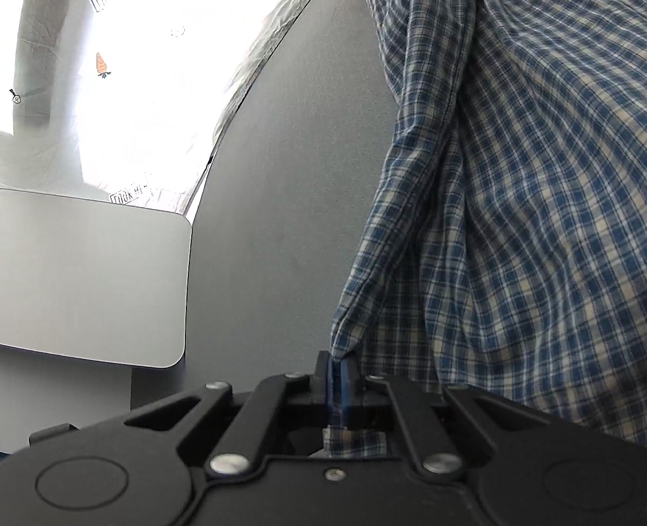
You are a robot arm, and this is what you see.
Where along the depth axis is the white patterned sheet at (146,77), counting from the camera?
Approximately 63.2 cm
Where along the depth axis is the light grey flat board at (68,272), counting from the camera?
Approximately 63.1 cm
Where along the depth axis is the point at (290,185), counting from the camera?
Approximately 40.2 cm
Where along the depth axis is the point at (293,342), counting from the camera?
Approximately 32.4 cm
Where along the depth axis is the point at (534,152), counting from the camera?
Approximately 15.9 cm
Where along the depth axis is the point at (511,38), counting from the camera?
Approximately 16.5 cm
